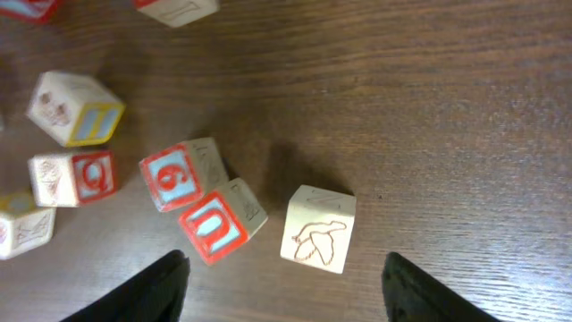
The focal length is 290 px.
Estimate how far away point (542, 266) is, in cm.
14.0
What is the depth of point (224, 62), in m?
0.166
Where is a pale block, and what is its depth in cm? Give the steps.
Position in the image: (318, 226)
Edge pixels: (309, 265), (326, 191)
Size in the image = √((326 - 309)² + (265 - 191)²) = 76 px
True size ≈ 3.7 cm
Distance from the camera = focal length × true size / size in the image = 290 × 3.7 / 76 = 14.1 cm
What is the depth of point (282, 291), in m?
0.176
